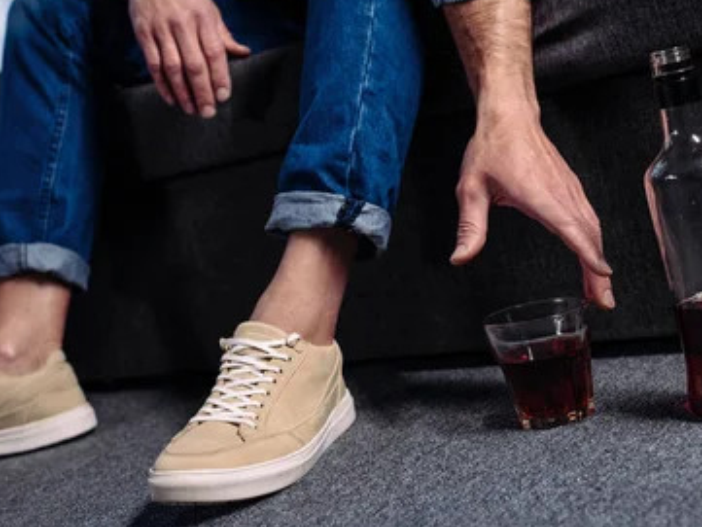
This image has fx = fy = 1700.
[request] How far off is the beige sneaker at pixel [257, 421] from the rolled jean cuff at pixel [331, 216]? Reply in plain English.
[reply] Going straight from the rolled jean cuff at pixel [331, 216] to the beige sneaker at pixel [257, 421] covers 0.18 m.
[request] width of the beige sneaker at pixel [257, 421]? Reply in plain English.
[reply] The beige sneaker at pixel [257, 421] has a width of 0.10 m.
